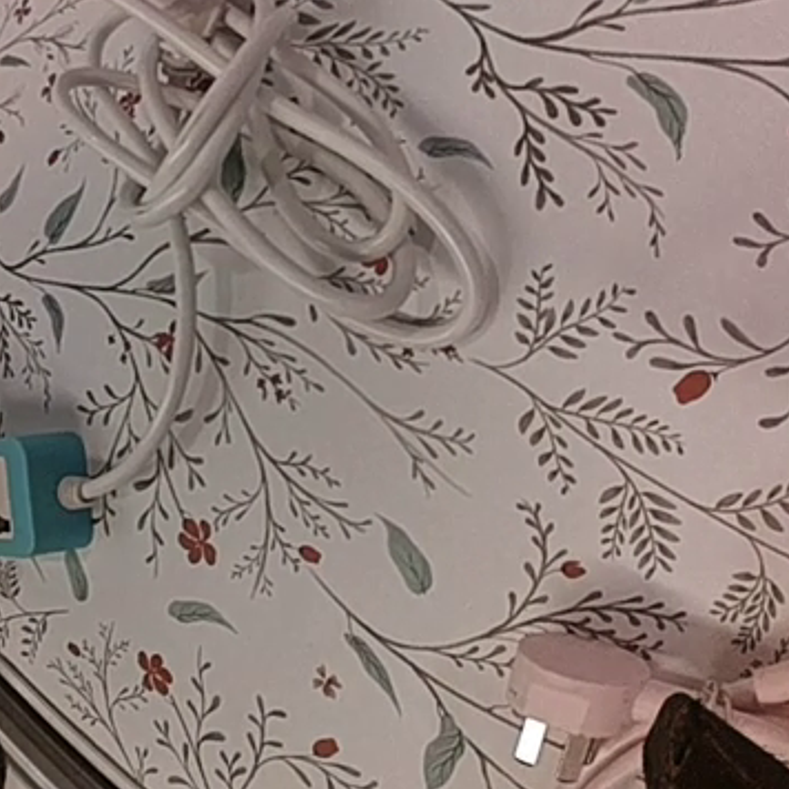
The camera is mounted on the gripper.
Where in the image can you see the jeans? not found
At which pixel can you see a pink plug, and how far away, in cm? (579, 697), 16.3 cm
